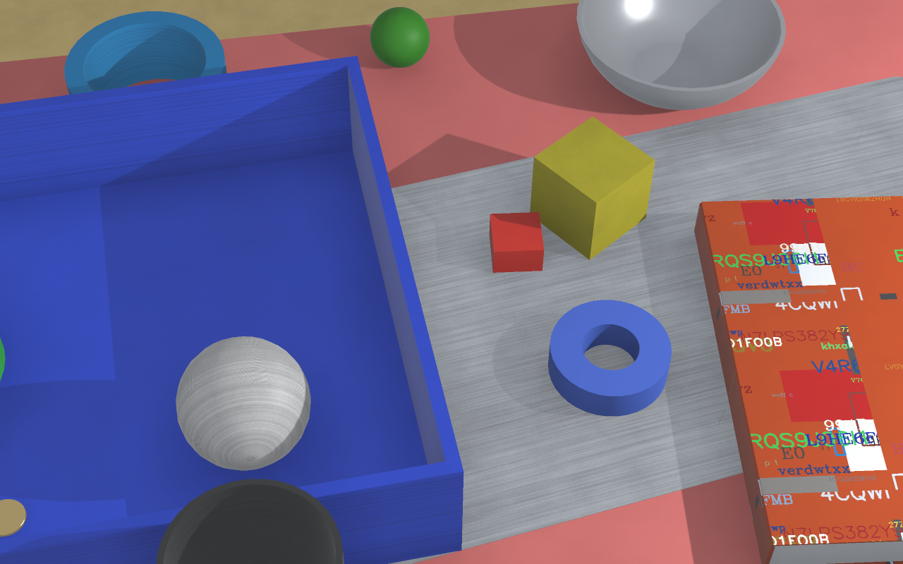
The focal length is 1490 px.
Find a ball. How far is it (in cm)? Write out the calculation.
Pixel: (399, 37)
Opposite edges: (370, 37), (429, 37)
Size in the image = 429 - 370 = 59 px
Physical size ≈ 3.9 cm
Distance = focal length × physical size / size in the image = 1490 × 3.9 / 59 = 98.5 cm
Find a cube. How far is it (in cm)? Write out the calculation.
Pixel: (591, 187)
Opposite edges: (554, 233), (625, 139)
Size in the image = √((625 - 554)² + (233 - 139)²) = 118 px
Physical size ≈ 7.0 cm
Distance = focal length × physical size / size in the image = 1490 × 7.0 / 118 = 88.4 cm
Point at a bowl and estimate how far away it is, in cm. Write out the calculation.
Pixel: (681, 47)
Opposite edges: (588, 54), (777, 54)
Size in the image = 777 - 588 = 189 px
Physical size ≈ 12.3 cm
Distance = focal length × physical size / size in the image = 1490 × 12.3 / 189 = 97.0 cm
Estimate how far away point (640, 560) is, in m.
0.759
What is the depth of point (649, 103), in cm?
94.7
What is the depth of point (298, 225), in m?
0.901
